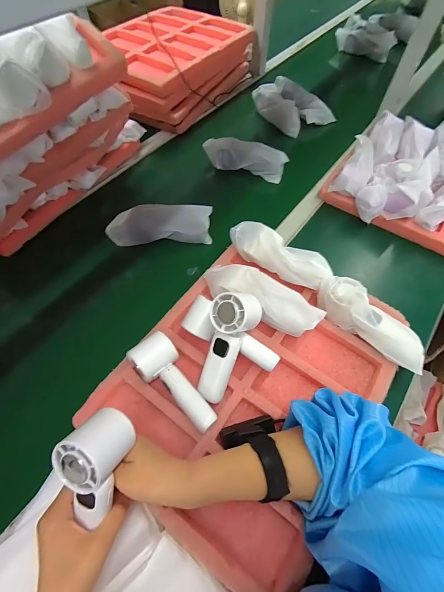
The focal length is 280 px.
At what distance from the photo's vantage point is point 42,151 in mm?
519

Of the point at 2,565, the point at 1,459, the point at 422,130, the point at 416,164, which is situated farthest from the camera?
the point at 422,130

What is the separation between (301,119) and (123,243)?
1.995 ft

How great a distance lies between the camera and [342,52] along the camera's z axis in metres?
1.066

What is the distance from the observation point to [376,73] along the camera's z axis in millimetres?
1037

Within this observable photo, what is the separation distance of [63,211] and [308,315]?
566mm

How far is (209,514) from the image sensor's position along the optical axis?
1.107 ft

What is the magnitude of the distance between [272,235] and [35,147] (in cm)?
45.3

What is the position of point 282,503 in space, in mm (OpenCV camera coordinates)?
(73, 250, 339)

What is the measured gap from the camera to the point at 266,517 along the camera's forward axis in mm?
345

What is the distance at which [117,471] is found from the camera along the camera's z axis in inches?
11.69

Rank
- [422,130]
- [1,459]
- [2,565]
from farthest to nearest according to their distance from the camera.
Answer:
[422,130]
[1,459]
[2,565]

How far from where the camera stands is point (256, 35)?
0.865 m

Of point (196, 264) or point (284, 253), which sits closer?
point (284, 253)

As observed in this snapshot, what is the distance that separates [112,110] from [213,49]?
419 mm

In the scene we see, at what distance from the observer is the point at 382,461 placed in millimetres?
272

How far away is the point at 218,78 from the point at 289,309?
761 mm

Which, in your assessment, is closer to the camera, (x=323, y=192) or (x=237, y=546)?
(x=237, y=546)

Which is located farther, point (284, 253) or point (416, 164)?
point (416, 164)

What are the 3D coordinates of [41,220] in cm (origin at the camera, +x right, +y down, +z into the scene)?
(-38.2, -15.9, 59.8)

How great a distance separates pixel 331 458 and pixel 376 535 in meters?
0.077

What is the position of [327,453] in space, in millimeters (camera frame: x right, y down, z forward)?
(107, 160, 287)

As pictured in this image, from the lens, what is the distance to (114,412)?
0.285 meters
